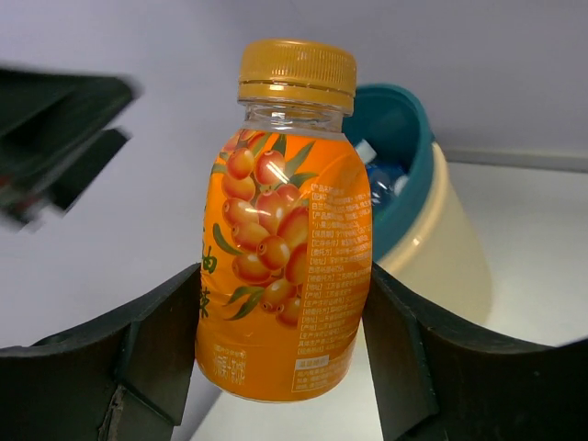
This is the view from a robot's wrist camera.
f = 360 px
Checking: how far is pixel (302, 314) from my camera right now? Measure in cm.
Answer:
10.7
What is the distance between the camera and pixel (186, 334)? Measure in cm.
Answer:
11.8
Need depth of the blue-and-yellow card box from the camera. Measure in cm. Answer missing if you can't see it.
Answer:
missing
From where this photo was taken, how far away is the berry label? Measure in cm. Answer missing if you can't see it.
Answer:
10.3
